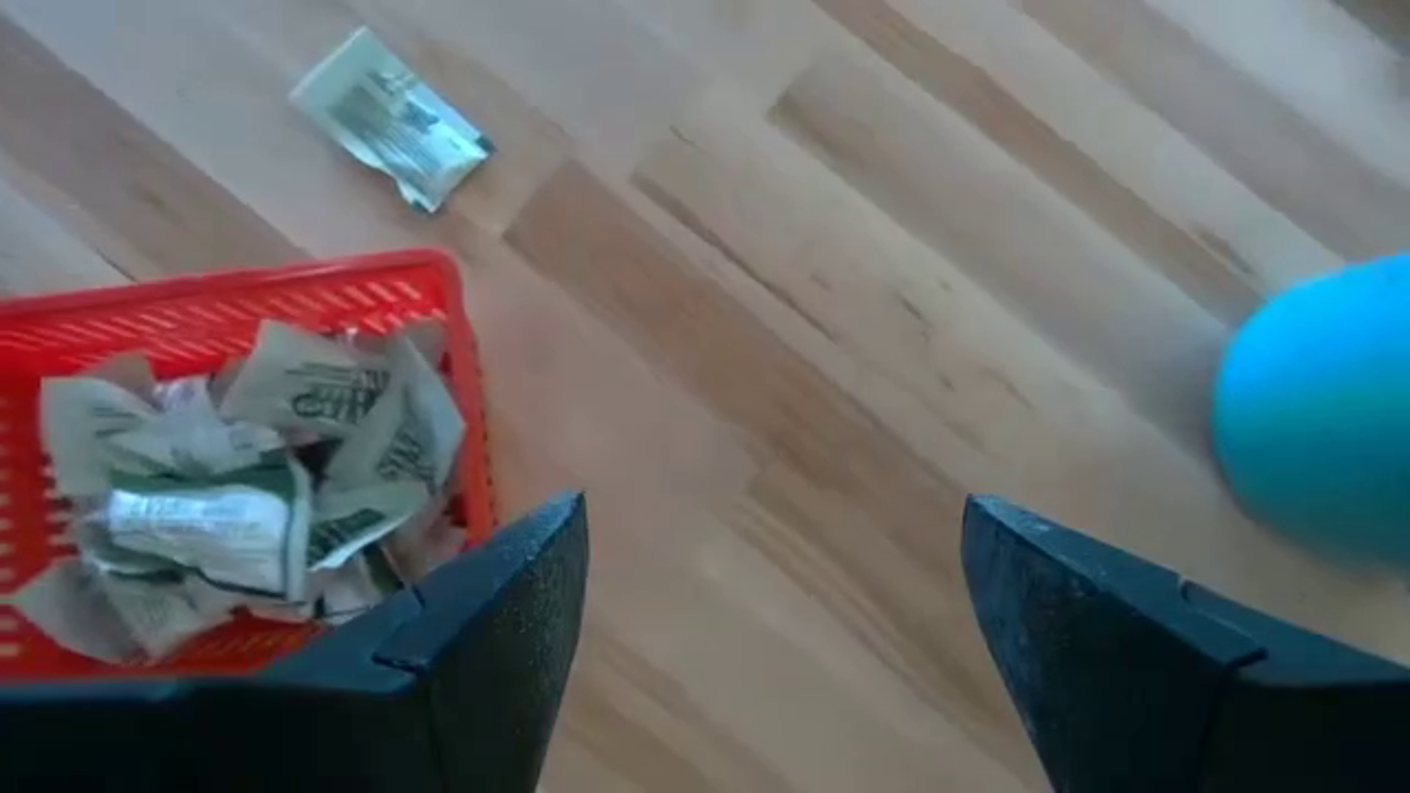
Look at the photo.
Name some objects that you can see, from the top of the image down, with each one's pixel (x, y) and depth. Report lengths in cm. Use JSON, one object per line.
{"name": "small green white packet", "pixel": [362, 95], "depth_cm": 24.6}
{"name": "red plastic basket", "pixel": [192, 324], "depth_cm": 20.4}
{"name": "blue round object", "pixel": [1311, 395], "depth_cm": 20.1}
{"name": "small green white packet", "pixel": [344, 523], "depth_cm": 20.6}
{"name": "small green white packet", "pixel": [243, 529], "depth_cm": 19.4}

